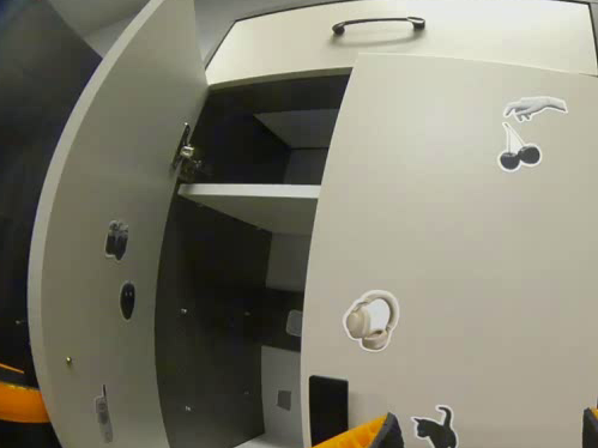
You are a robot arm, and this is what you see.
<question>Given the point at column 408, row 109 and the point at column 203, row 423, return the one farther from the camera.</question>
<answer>My answer is the point at column 203, row 423.</answer>
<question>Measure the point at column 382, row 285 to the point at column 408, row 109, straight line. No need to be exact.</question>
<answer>0.18 m or so.</answer>
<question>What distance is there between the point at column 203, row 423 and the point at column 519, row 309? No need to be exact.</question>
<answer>About 0.48 m.</answer>
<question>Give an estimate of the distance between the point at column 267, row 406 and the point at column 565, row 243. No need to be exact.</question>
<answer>It's about 0.58 m.</answer>
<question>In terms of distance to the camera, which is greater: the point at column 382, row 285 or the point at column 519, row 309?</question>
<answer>The point at column 382, row 285 lies farther out.</answer>
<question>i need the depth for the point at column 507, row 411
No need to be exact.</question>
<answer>Close to 0.24 m.</answer>
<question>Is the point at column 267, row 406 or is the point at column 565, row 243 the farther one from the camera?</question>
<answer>The point at column 267, row 406 is further.</answer>
